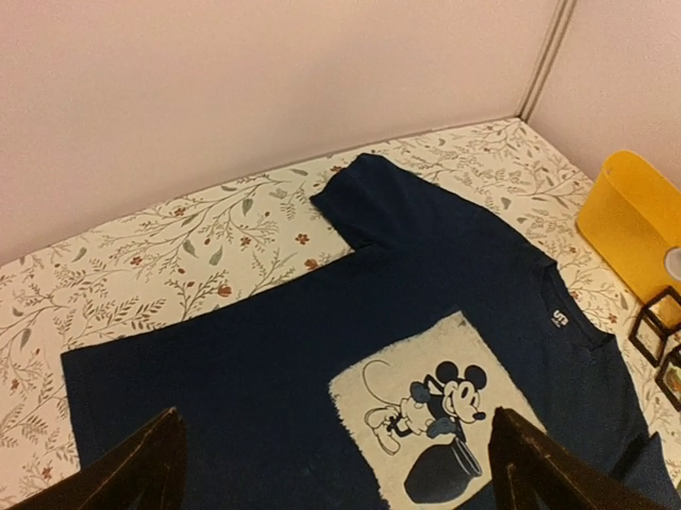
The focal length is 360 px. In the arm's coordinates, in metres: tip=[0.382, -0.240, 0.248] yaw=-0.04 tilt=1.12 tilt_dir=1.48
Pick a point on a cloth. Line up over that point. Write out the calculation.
Cloth: at (292, 381)
Where the gripper would land: (310, 475)
Gap right in the image: about -0.020 m
Gap up in the image: about 0.091 m
Image right, in the arm's axes = (cos(yaw), sin(yaw)) = (cos(-0.04), sin(-0.04)) = (0.999, -0.040)
Image up, in the arm's axes = (-sin(yaw), cos(yaw)) = (0.040, 0.999)
Move = gap right * image right + gap up * image up = -0.020 * (0.999, -0.040) + 0.091 * (0.040, 0.999) = (-0.016, 0.092) m
Target = tip + move = (0.382, -0.240) + (-0.016, 0.092) = (0.366, -0.148) m
Length of the move = sqrt((-0.016)^2 + 0.092^2) = 0.093 m
Lined up to begin with (within 0.02 m)? 0.093 >= 0.02, so no
